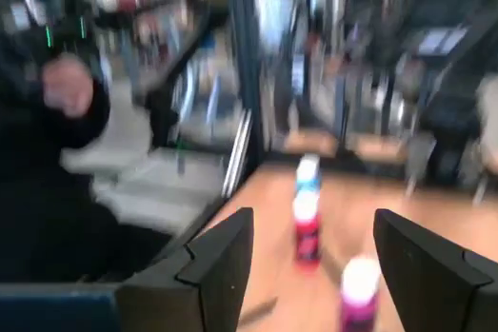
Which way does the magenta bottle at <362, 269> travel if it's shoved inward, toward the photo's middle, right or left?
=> left
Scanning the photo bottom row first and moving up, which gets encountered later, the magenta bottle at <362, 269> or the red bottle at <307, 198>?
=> the red bottle
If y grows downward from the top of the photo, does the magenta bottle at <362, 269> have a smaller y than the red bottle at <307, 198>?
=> no
